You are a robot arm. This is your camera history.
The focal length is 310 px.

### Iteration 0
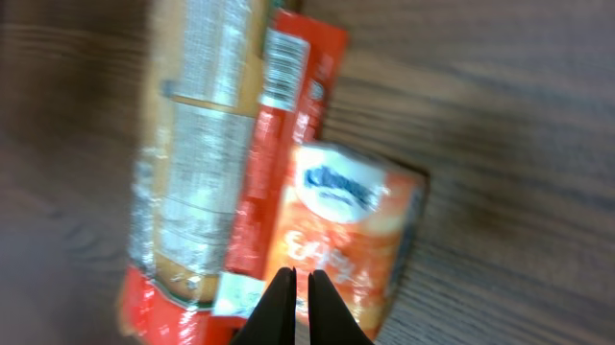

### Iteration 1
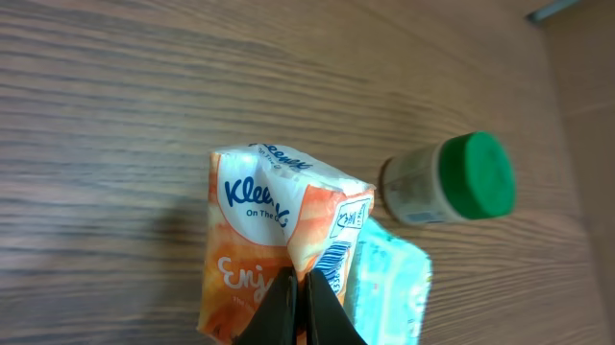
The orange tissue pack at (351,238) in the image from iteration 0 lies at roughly 0.119 m from the camera.
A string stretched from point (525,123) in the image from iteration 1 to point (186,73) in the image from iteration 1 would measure 0.507 m.
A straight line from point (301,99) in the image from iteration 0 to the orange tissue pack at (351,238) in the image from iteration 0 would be 0.065 m long.
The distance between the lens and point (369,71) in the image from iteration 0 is 0.139 m.
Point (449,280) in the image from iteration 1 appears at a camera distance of 0.307 m.
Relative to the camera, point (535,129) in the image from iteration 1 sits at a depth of 0.503 m.
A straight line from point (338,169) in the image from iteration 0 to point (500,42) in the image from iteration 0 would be 0.077 m long.
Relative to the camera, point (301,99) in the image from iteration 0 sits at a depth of 0.140 m.
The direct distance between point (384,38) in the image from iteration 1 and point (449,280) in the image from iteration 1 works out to 0.259 m.
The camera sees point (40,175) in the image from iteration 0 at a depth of 0.298 m.
